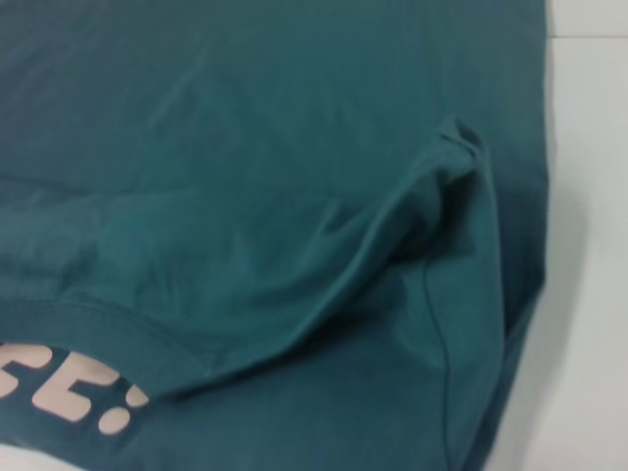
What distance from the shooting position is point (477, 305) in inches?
10.13

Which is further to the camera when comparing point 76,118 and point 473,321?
point 76,118

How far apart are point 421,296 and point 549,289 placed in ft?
0.184

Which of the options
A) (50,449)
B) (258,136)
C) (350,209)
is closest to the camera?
(50,449)

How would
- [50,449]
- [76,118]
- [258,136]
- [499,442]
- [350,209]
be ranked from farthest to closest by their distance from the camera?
1. [76,118]
2. [258,136]
3. [350,209]
4. [50,449]
5. [499,442]

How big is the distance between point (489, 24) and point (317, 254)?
19.0 centimetres

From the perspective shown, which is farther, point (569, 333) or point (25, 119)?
point (25, 119)

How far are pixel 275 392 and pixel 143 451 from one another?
0.203 feet

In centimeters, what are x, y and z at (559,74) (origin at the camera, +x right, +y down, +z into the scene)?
(13.3, -9.0, 33.3)

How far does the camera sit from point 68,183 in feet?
1.245

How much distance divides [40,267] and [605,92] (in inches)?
12.69

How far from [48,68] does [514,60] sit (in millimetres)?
338

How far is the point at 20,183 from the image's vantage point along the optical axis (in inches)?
15.38

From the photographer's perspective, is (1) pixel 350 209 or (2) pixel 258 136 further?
(2) pixel 258 136

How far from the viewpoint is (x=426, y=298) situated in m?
0.268

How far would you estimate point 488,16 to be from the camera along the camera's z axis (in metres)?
0.373

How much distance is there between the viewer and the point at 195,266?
1.034ft

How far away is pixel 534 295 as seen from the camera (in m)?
0.263

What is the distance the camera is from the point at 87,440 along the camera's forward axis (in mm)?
267

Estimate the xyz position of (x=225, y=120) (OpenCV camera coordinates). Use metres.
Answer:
(-0.060, -0.074, 0.379)

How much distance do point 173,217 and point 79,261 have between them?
5.6 centimetres

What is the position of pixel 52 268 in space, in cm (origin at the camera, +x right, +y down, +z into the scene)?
(-14.9, 1.7, 33.5)

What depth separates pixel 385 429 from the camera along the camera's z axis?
0.792ft
